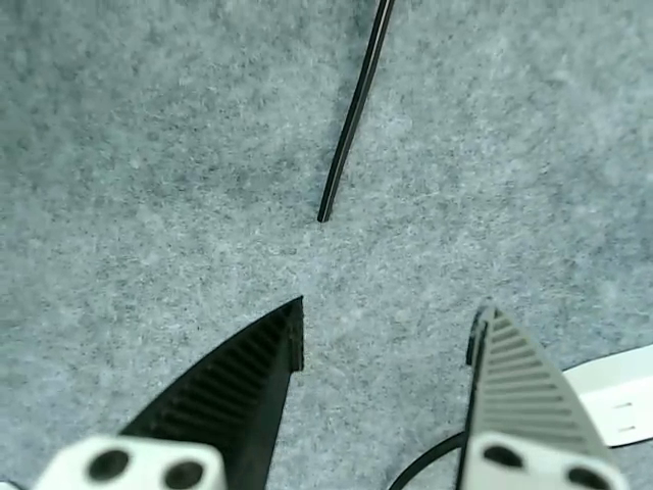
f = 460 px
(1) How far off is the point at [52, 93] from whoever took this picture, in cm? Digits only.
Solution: 14.4
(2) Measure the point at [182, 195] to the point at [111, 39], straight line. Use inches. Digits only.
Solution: 2.0
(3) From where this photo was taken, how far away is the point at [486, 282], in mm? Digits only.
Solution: 172
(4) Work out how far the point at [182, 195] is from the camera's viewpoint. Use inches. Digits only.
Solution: 6.2
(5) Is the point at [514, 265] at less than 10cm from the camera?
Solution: Nope
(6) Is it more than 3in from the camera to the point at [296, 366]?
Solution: Yep
